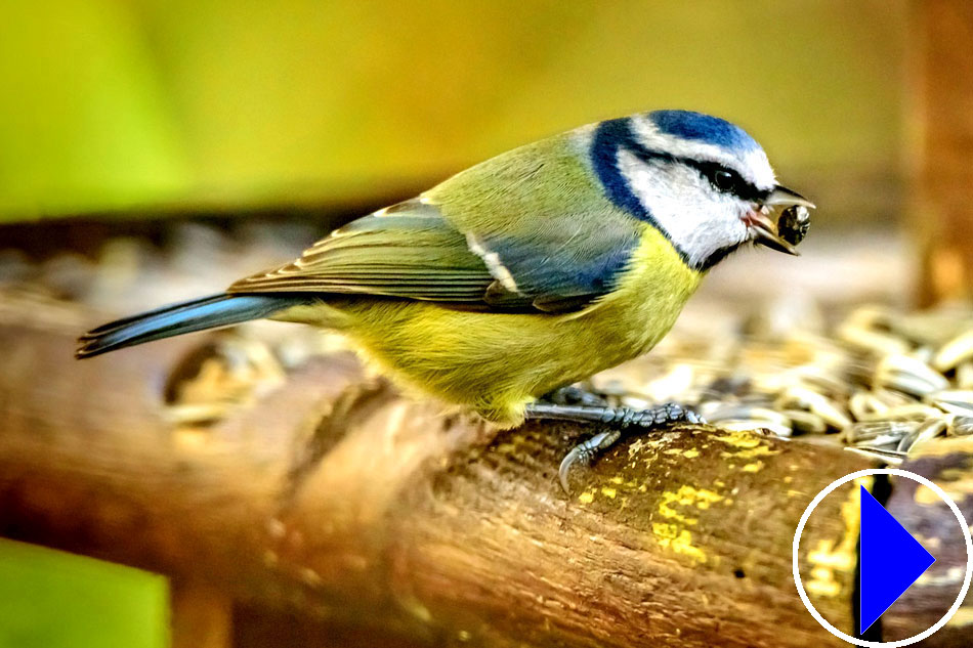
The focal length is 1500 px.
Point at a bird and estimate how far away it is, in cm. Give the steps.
Location: (521, 268)
Endpoints: (81, 355), (808, 202)
Apparent size = sqrt((808 - 81)**2 + (355 - 202)**2) = 743 px
Real size ~ 11.4 cm
Depth = focal length * real size / apparent size = 1500 * 11.4 / 743 = 23.0 cm
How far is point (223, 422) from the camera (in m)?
0.248
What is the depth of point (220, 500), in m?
0.244
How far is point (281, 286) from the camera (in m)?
0.234
